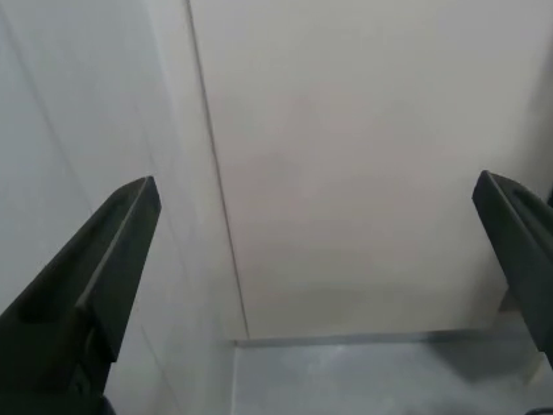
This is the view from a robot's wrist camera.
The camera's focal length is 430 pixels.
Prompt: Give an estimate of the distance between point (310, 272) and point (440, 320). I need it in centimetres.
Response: It's about 27.5 centimetres.

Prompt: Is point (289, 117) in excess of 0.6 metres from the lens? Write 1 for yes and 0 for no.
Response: 0

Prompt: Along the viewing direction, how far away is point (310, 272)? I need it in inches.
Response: Its depth is about 25.8 inches.

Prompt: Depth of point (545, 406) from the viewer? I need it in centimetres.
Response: Its depth is about 70.8 centimetres.

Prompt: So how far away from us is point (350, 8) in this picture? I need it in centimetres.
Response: I'd say 40.2 centimetres.

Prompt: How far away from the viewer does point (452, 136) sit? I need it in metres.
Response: Around 0.497 metres.

